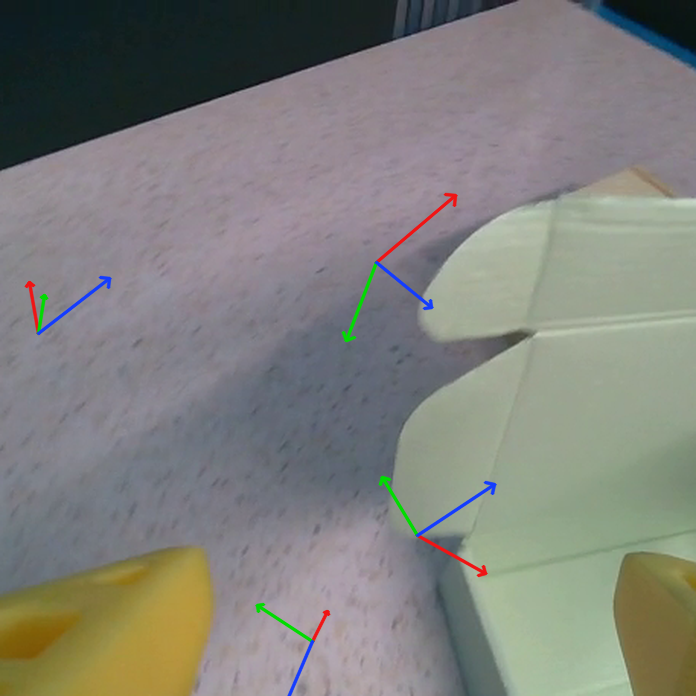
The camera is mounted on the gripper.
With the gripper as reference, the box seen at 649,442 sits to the right.
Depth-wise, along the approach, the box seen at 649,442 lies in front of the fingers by 11 cm.
